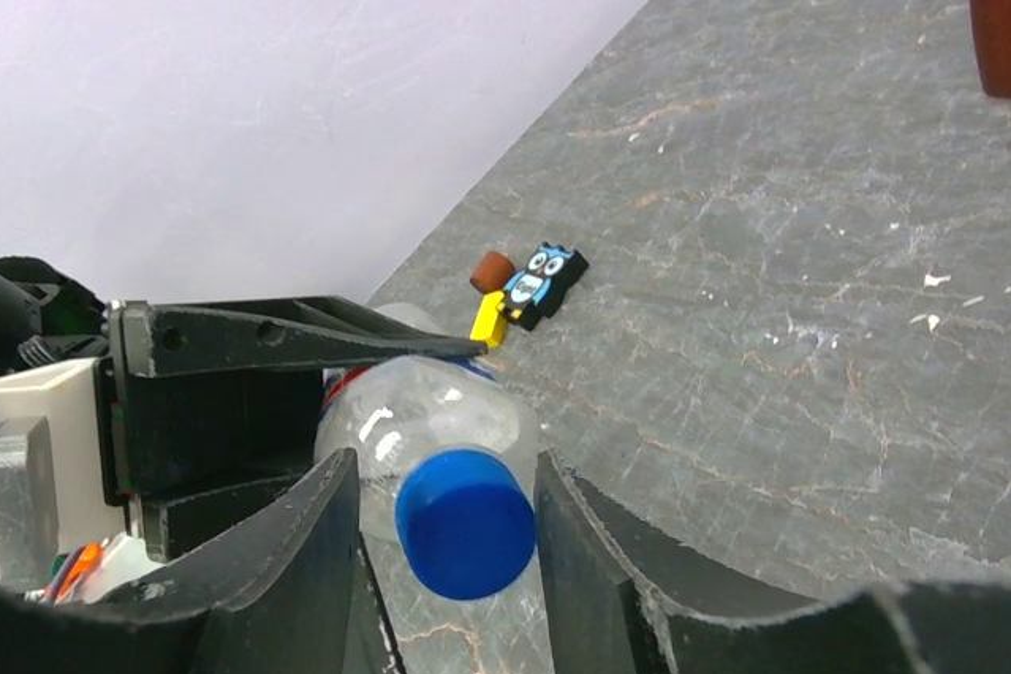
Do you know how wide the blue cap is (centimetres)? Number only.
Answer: 2.8
